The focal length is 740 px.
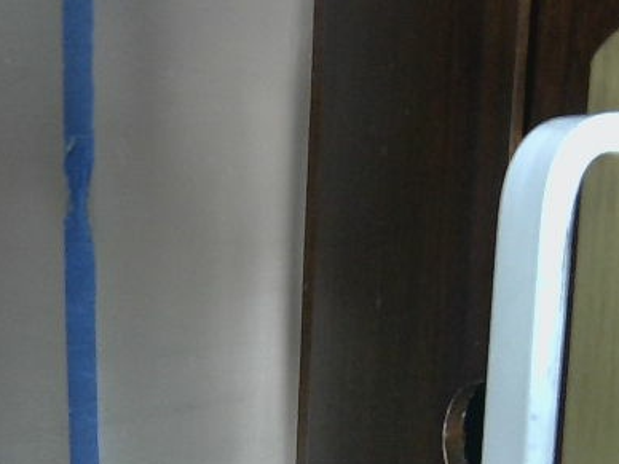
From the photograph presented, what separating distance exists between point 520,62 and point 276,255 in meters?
0.123

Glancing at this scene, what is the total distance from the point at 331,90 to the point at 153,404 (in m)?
0.132

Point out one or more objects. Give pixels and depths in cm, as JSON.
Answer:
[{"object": "drawer", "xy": [402, 284], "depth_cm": 23.9}]

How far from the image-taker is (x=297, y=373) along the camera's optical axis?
29.3cm

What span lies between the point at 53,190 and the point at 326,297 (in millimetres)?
104

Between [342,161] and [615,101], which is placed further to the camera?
[342,161]

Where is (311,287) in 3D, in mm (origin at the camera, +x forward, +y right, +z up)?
(286, 1, -22)

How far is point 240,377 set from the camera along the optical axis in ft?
0.915

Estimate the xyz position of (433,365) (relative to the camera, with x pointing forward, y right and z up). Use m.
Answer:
(0.225, 0.038, -0.041)

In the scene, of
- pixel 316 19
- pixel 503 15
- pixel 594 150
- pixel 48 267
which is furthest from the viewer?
pixel 316 19

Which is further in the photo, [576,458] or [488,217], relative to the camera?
[488,217]

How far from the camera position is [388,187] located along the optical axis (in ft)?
0.810

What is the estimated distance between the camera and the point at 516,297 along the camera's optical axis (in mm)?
149

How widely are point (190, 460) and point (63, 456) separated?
0.154 feet

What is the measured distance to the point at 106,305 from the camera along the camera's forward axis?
0.251 metres

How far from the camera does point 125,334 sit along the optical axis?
0.837 feet

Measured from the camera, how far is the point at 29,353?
0.788 ft

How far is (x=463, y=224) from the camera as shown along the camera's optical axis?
0.214 meters
